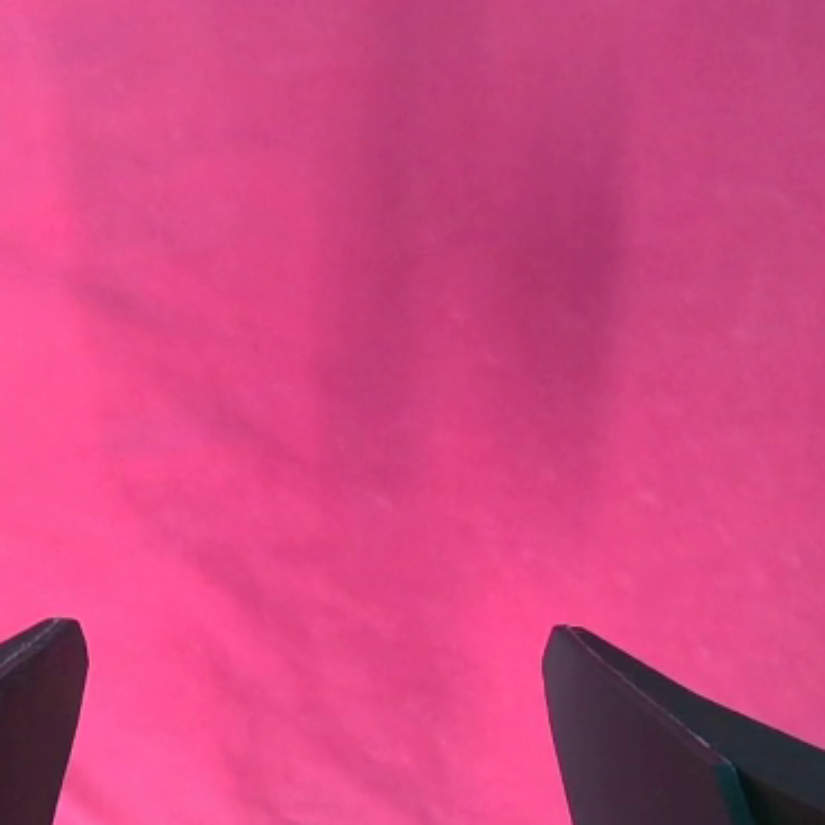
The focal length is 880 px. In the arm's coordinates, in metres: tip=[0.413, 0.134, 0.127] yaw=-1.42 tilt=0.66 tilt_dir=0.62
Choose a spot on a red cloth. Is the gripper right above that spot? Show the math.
Red cloth: pixel (324, 348)
Going straight down, the gripper lands at: (444, 490)
Gap right in the image ≈ -0.036 m
Gap up in the image ≈ 0.039 m
Image right, in the arm's axes = (cos(yaw), sin(yaw)) = (cos(-1.42), sin(-1.42)) = (0.150, -0.989)
Image up, in the arm's axes = (-sin(yaw), cos(yaw)) = (0.989, 0.150)
Move = gap right × image right + gap up × image up = -0.036 × (0.150, -0.989) + 0.039 × (0.989, 0.150) = (0.033, 0.041) m
New position = tip + move = (0.413, 0.134) + (0.033, 0.041) = (0.446, 0.175) m
Length of the move = √(0.033² + 0.041²) = 0.053 m
Lined up (within 0.02 m)? 0.053 ≥ 0.02, so no
